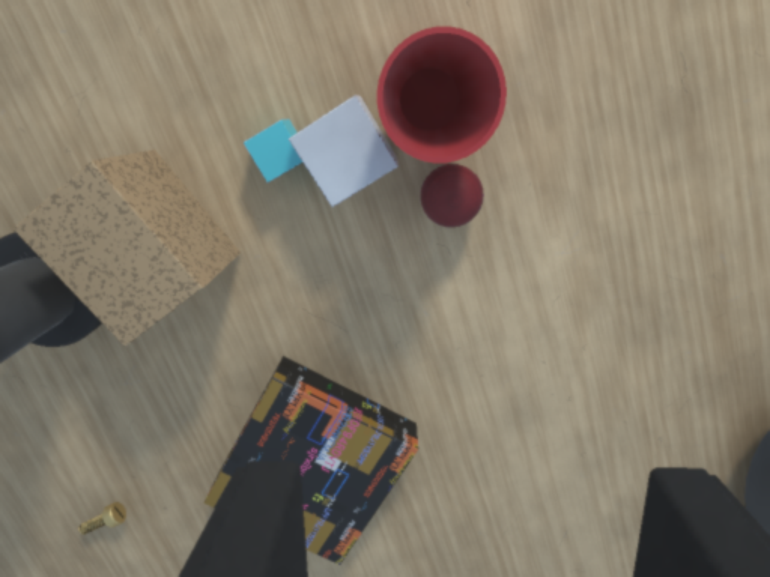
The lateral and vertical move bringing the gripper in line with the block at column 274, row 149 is 98 millimetres to the left and 37 millimetres up.
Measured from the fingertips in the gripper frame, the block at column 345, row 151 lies 49 millimetres to the left, 38 millimetres up and 277 millimetres forward.
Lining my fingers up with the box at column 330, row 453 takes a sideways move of 67 millimetres to the left.
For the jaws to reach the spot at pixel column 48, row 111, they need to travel 259 millimetres to the left, 60 millimetres up and 321 millimetres forward.
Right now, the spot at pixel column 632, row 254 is 367 millimetres from the gripper tips.
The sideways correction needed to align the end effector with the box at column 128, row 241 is 172 millimetres to the left.
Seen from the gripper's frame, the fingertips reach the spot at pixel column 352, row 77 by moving 49 millimetres to the left, 82 millimetres up and 326 millimetres forward.
